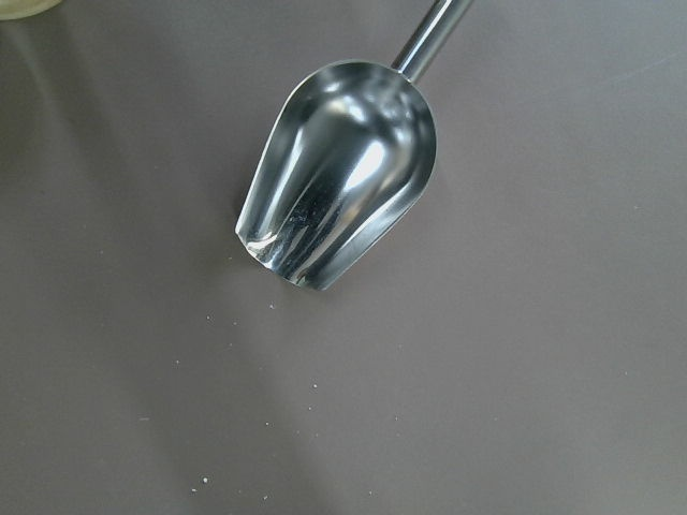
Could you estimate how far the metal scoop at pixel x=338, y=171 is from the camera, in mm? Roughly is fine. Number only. 306
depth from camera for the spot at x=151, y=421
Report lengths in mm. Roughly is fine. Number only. 344
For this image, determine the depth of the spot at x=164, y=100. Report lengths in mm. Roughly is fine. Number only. 326
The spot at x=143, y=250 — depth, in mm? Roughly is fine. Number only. 334
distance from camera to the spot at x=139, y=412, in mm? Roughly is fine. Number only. 343
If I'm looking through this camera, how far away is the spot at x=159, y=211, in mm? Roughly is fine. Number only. 332
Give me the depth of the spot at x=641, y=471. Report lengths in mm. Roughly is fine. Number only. 353
